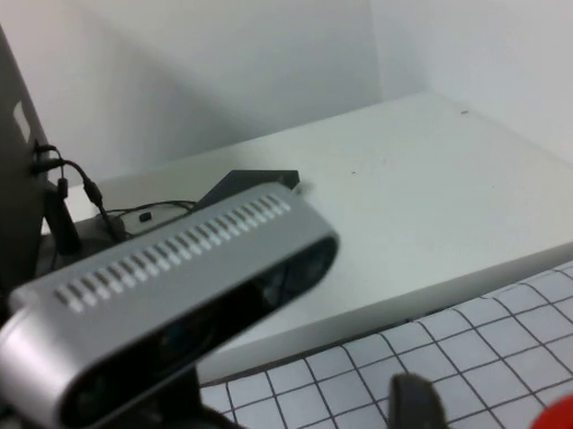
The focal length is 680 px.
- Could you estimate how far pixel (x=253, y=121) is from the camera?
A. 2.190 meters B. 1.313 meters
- B
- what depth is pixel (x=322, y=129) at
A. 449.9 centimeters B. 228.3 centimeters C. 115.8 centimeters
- C
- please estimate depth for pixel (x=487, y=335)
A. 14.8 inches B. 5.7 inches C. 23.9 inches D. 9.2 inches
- C
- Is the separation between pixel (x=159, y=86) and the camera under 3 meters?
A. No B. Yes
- B
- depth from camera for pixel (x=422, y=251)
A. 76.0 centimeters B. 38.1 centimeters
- A
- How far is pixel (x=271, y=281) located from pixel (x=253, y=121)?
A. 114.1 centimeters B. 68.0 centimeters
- A
